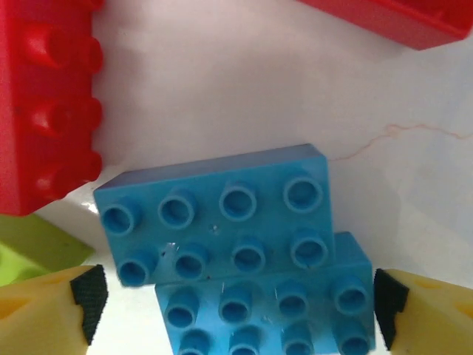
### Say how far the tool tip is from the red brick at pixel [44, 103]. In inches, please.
about 2.9 inches

